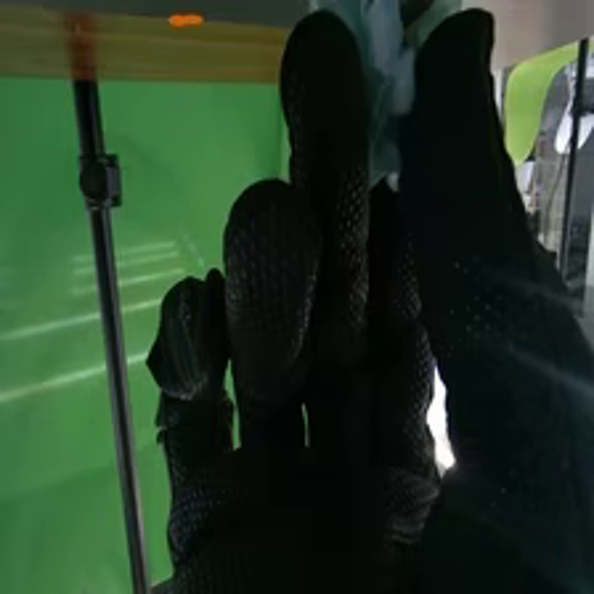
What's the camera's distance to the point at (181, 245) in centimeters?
The estimated depth of the point at (181, 245) from the camera is 113.8 centimeters.
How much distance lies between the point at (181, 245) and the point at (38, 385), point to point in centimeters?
Taking depth into account, the point at (181, 245) and the point at (38, 385) are 54.7 centimeters apart.
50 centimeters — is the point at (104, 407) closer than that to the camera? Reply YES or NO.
NO.
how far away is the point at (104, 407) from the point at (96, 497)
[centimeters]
The vector from the point at (96, 497) to the point at (104, 407) has a length of 20.2 centimeters.
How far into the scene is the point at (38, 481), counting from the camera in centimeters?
The estimated depth of the point at (38, 481) from the camera is 105.3 centimeters.
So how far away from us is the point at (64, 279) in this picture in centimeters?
In camera coordinates, the point at (64, 279) has a depth of 103.3 centimeters.
